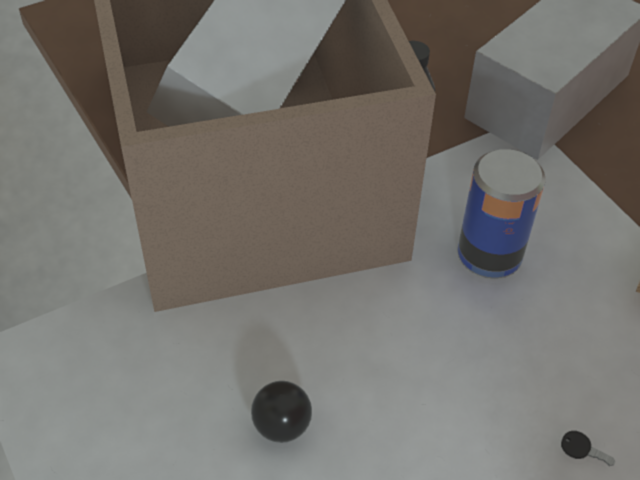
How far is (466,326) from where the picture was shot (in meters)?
0.897

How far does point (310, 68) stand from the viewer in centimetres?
113.4

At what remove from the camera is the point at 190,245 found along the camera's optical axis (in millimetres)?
843

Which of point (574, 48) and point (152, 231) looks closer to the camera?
point (152, 231)

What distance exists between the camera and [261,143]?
0.771 m

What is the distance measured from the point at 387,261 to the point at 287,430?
22.9 centimetres

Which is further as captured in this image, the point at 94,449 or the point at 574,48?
the point at 574,48

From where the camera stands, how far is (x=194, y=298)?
0.902 meters

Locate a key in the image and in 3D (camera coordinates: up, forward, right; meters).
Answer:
[582, 447], at (-0.179, 0.813, 0.227)

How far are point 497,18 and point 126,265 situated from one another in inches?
38.53

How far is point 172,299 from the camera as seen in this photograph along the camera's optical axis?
2.935ft

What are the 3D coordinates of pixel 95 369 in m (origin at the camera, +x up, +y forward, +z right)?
(-0.118, 0.859, -0.205)

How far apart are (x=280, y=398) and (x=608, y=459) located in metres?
0.287

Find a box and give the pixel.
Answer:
(551,69)

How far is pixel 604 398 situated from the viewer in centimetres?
84.9

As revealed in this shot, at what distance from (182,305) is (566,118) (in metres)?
0.472

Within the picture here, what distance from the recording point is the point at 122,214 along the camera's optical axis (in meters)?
1.980

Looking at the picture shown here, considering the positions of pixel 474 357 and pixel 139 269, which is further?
pixel 139 269

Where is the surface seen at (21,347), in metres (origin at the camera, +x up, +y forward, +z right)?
(-0.100, 0.873, -0.277)
